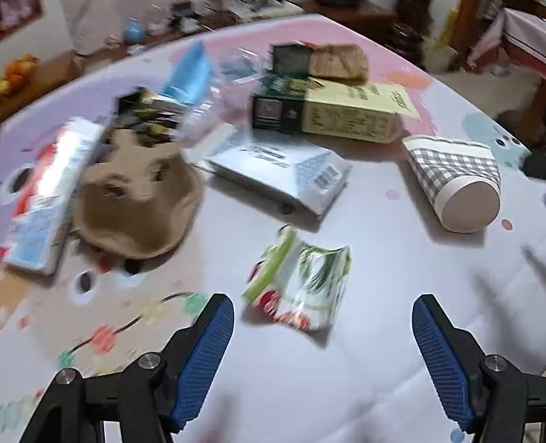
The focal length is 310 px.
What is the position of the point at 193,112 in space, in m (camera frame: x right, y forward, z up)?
(-0.081, 0.289, 0.106)

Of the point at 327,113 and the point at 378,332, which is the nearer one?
the point at 378,332

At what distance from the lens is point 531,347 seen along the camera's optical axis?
0.156 meters

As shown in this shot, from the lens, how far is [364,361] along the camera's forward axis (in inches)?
6.72

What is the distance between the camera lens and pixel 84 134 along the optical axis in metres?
0.284

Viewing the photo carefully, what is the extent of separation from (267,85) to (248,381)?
0.247 meters

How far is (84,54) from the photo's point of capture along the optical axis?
1.215m

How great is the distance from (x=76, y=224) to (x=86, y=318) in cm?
7.0

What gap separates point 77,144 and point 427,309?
33.8cm

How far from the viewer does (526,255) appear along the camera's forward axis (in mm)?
201

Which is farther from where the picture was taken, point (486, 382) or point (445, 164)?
point (445, 164)

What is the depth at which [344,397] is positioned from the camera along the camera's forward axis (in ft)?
0.522

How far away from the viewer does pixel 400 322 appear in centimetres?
18.3

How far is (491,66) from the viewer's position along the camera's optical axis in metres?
0.773

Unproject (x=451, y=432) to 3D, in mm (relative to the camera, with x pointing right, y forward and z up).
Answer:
(103, 135, -132)

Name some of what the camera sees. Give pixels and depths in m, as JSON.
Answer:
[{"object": "silver pouch", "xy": [277, 171], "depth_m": 0.234}, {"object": "checked paper cup", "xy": [460, 179], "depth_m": 0.193}, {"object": "table", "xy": [320, 425], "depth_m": 0.150}, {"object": "brown paper tray", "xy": [135, 199], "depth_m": 0.190}]

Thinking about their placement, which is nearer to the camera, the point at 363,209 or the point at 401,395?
the point at 401,395

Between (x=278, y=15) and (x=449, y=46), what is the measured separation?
123.4 centimetres
